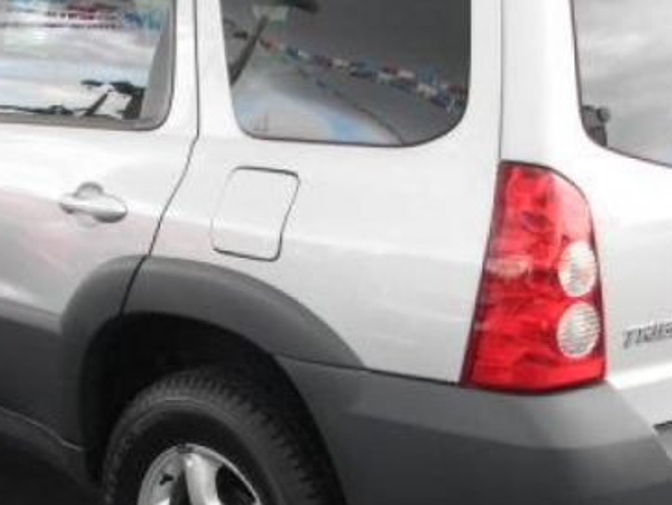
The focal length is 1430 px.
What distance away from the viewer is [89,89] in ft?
11.1

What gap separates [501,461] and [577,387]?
0.19 m

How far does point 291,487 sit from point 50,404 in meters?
0.86

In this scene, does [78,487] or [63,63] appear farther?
[78,487]

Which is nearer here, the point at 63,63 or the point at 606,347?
the point at 606,347

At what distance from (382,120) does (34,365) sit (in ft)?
3.87

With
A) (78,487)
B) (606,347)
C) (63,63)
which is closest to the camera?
(606,347)

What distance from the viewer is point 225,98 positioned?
3.04m

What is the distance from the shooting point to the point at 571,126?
8.56 ft

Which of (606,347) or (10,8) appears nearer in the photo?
(606,347)

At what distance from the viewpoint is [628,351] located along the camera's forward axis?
8.67 feet

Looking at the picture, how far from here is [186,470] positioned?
10.1ft

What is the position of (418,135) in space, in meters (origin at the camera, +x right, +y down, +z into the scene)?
(0.16, -0.22, 2.71)

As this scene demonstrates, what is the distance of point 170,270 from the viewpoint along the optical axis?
2.99 metres

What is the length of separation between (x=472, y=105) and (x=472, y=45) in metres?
0.11

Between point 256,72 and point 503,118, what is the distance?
0.64 m

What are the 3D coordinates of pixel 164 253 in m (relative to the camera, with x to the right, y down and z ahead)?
(-0.36, 0.00, 3.03)

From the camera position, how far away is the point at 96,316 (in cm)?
318

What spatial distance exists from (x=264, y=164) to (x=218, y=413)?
1.71 feet

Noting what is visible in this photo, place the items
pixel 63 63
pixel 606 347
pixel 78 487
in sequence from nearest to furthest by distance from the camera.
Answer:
pixel 606 347, pixel 63 63, pixel 78 487

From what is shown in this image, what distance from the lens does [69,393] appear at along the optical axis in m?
3.34

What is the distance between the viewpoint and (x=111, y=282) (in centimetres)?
313

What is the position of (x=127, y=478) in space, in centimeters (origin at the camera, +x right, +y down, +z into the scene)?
(-47, 51, 321)
